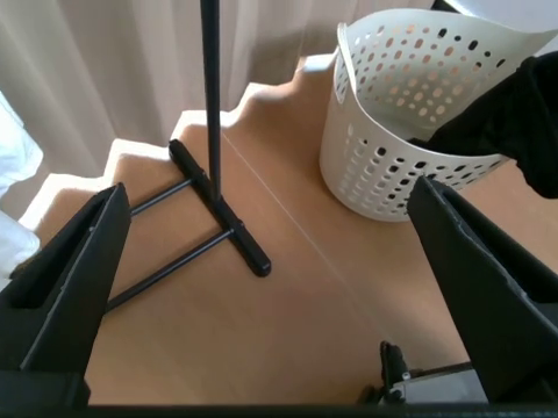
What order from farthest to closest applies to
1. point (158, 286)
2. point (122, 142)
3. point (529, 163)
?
point (122, 142), point (158, 286), point (529, 163)

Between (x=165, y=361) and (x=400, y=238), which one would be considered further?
(x=400, y=238)

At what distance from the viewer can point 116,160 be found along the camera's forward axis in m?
0.934

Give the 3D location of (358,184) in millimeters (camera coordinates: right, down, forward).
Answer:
(164, -53, 818)

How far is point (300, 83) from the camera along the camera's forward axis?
3.729 feet

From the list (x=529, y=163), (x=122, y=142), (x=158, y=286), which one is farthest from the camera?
(x=122, y=142)

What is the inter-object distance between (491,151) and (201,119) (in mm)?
678

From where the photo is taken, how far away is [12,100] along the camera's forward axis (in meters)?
0.584

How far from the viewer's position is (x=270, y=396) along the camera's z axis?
0.740 meters

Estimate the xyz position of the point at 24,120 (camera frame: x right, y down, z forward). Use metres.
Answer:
(-0.452, -0.159, 0.634)

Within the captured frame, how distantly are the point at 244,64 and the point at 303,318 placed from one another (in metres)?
0.620

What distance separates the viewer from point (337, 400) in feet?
2.456

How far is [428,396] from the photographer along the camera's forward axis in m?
0.533

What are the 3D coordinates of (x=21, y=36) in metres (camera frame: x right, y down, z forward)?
(-0.373, -0.251, 0.514)

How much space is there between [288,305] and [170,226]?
1.067 ft

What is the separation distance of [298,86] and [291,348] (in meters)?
0.733

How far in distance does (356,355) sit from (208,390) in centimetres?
30.7

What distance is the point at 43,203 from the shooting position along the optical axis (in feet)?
2.775

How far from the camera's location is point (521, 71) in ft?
2.237

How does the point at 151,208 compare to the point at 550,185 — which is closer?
the point at 550,185

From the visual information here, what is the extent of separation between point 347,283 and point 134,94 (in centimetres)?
62.0

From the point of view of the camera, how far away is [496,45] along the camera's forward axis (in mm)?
824

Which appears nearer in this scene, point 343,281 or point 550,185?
point 550,185
